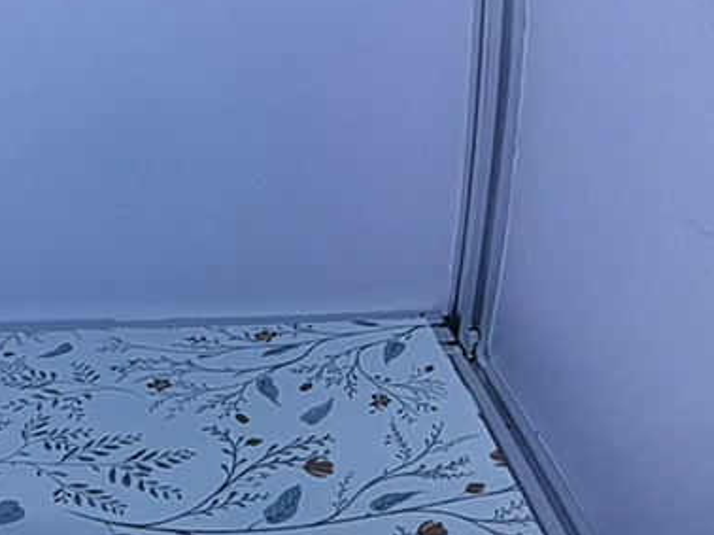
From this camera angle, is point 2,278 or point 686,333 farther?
point 2,278

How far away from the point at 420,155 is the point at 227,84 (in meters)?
0.157

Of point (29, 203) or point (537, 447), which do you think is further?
point (29, 203)

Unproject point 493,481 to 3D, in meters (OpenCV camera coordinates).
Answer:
(0.077, 0.115, 0.335)

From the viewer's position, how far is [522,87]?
0.460 m

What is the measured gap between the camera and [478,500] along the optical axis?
1.056 ft

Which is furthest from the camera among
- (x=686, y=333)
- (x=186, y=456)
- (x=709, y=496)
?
(x=186, y=456)

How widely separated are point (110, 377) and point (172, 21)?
25.2cm

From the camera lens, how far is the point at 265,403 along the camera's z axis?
1.275ft

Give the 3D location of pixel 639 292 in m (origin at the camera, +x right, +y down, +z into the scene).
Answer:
(0.153, 0.012, 0.327)

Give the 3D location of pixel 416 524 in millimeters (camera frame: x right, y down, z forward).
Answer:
(32, 127, 303)

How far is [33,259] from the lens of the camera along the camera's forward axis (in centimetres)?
46.9

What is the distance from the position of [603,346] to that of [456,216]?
195mm

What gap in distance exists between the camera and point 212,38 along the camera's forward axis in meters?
0.434

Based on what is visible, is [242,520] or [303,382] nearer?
[242,520]

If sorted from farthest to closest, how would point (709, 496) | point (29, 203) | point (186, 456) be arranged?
point (29, 203) → point (186, 456) → point (709, 496)

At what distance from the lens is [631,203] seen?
0.333m

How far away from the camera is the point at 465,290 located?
1.745ft

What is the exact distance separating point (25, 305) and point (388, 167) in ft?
1.038

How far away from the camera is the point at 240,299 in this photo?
0.517 m

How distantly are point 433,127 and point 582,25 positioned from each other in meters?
0.155

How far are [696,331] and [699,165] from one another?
3.03 inches

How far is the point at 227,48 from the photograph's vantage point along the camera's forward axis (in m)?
0.439
